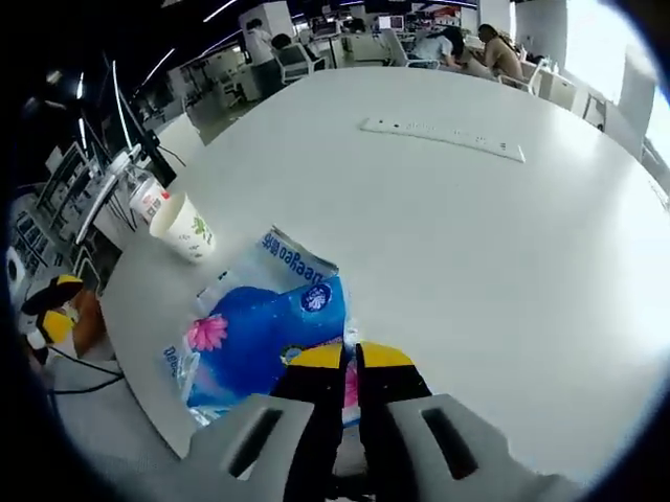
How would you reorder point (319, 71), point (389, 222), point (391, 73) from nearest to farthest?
point (389, 222) → point (391, 73) → point (319, 71)

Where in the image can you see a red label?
(147, 196)

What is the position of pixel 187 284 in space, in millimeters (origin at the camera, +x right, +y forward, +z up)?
(-205, 233, -54)

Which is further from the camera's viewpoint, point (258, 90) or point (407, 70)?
point (258, 90)

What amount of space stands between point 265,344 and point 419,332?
11.9cm

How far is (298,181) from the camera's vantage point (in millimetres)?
299

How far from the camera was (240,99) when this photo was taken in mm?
3320

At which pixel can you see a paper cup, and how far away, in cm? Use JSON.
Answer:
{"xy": [186, 228], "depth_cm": 20.3}

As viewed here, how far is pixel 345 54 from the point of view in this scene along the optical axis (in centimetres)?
383.3

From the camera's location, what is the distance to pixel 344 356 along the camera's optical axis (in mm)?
95

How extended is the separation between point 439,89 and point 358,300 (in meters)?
0.597

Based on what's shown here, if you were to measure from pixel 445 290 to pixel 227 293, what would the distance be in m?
0.214

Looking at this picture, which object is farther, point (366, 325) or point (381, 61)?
point (381, 61)

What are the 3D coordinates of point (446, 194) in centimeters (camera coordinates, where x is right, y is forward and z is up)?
(12.1, 24.1, 6.0)

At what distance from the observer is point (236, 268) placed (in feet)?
0.718

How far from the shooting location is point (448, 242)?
0.206 m

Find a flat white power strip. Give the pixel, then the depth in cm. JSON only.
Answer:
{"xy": [440, 136], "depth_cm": 31.2}

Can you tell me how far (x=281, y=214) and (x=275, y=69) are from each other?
3287 mm

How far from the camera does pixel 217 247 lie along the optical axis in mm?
259

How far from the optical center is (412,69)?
60.9cm
